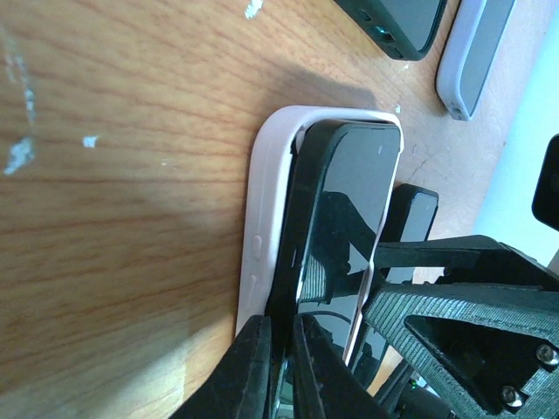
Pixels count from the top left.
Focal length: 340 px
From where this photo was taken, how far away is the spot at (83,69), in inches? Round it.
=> 2 in
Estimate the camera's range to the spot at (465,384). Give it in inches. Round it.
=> 5 in
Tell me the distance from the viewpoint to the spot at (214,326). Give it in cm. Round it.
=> 10 cm
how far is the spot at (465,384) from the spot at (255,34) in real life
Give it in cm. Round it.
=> 15 cm
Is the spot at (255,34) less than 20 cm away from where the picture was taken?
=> yes
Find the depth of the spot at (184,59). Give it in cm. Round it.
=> 6 cm
